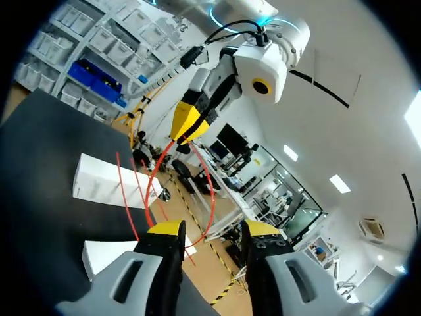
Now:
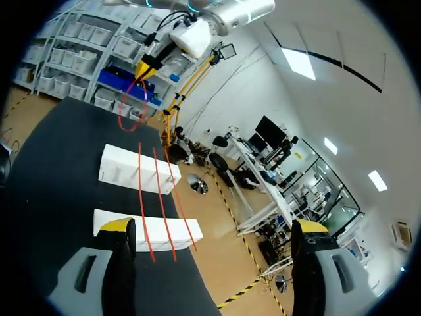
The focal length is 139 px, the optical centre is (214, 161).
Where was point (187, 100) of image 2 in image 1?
[151, 103]
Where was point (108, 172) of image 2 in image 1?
[85, 188]
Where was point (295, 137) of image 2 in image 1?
[256, 145]
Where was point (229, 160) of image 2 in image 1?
[190, 166]
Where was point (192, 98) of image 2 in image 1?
[157, 102]
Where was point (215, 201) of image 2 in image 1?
[178, 208]
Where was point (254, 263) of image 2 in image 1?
[225, 267]
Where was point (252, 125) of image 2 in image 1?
[214, 132]
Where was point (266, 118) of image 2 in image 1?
[228, 126]
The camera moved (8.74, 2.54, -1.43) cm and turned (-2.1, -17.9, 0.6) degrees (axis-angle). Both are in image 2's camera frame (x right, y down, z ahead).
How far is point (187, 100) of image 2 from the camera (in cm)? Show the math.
Match in image 1: (151, 103)
Lens distortion: too large to triangulate
Estimated depth ≈ 234.0 cm
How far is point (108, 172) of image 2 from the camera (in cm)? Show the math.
Match in image 1: (85, 188)
Lens distortion: too large to triangulate
Estimated depth ≈ 33.2 cm
